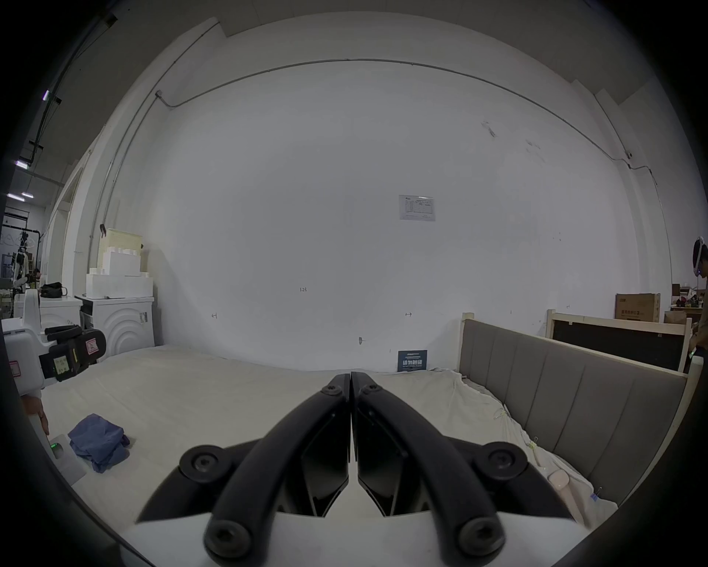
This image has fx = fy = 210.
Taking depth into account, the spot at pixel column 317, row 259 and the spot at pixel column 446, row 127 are 136.5 centimetres apart.
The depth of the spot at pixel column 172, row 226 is 123.5 centimetres.
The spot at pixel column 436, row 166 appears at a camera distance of 118.0 centimetres.
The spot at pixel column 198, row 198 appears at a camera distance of 123.2 centimetres.
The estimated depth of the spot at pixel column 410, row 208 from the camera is 118.0 centimetres.
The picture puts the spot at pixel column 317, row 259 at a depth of 118.9 centimetres.
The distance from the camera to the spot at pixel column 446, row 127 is 118.3 centimetres.
